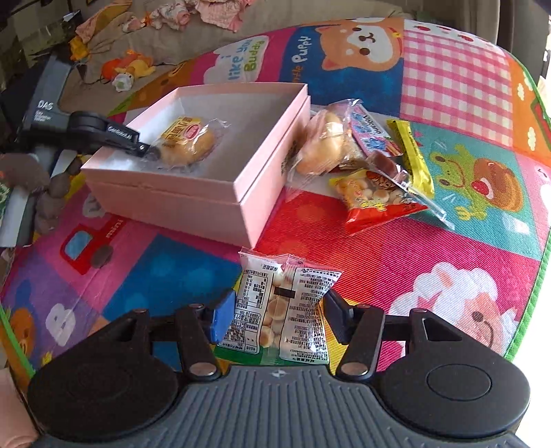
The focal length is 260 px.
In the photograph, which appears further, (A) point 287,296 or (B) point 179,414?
(A) point 287,296

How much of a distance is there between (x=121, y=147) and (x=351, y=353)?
283 millimetres

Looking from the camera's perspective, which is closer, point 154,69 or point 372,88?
point 372,88

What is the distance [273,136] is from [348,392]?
0.199 m

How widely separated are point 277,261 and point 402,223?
0.139 meters

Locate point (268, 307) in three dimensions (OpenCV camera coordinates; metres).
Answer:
(-0.006, 0.039, 0.131)

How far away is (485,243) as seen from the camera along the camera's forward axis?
19.2cm

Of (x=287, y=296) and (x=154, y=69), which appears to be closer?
(x=287, y=296)

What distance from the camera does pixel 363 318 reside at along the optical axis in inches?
3.32

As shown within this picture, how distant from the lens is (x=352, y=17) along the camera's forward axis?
0.698 metres

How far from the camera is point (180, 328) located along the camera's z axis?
75mm

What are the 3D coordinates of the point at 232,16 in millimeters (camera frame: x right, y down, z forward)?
(-210, -977, 839)

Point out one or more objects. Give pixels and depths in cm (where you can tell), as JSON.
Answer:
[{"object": "clear biscuit packet", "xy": [282, 307]}, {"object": "yellow bar", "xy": [412, 157], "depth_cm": 24.5}, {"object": "open pink box", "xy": [214, 193], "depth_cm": 17.0}, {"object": "red biscuit bag", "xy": [375, 200], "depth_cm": 21.1}, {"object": "wrapped bun", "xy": [322, 143], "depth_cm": 21.3}]

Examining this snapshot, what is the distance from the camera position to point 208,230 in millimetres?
209

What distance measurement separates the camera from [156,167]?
0.910ft

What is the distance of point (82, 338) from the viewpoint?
162 millimetres

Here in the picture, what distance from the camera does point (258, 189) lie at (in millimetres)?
195

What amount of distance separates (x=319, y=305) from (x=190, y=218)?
131 millimetres
